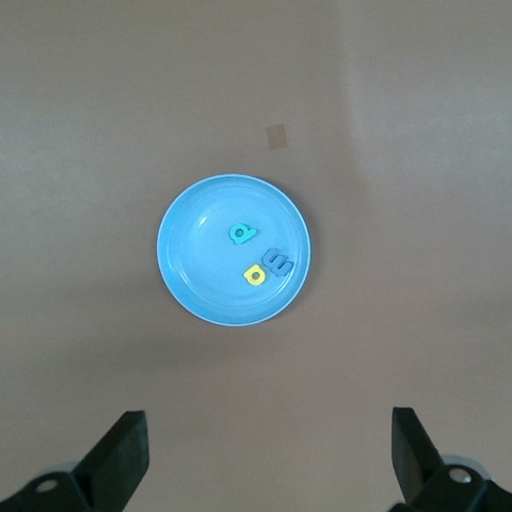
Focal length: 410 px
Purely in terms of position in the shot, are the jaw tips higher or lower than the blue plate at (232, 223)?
lower
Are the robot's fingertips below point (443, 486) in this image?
no
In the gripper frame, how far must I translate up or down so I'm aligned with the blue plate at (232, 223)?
0.077 metres up
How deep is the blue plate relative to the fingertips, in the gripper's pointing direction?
~0.394 metres
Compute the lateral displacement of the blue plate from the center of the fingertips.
0.078 metres left
